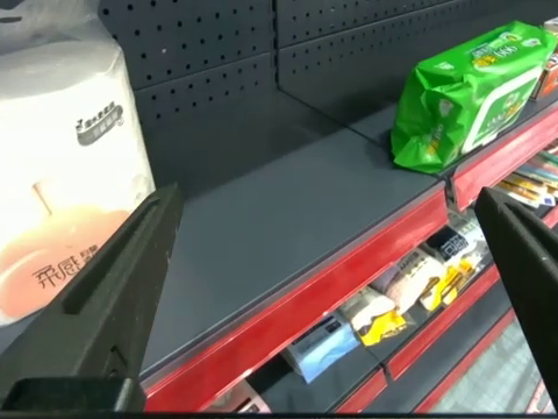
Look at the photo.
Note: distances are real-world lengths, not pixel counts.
Q: What is the direct line distance between pixel (109,342) and pixel (556,116)? Tell me briefly.
A: About 608 mm, straight-line.
Q: Determine whether pixel (214,309) is located at a distance greater than 630 mm from the camera. True or false?
A: false
Q: How much distance lies between pixel (315,148) and pixel (217,141), point to point? Tell me briefly.
A: Best guess: 122 mm.
Q: What's the z-distance of pixel (315,148) from the camera? Answer in a sentence.
A: Its depth is about 454 mm.
Q: Range to pixel (156,71)? Answer in a sentence.
A: It's about 498 mm away.
Q: Taking depth into account, what's the distance between pixel (156,71) and pixel (214,309)? Tell me briefly.
A: ~340 mm
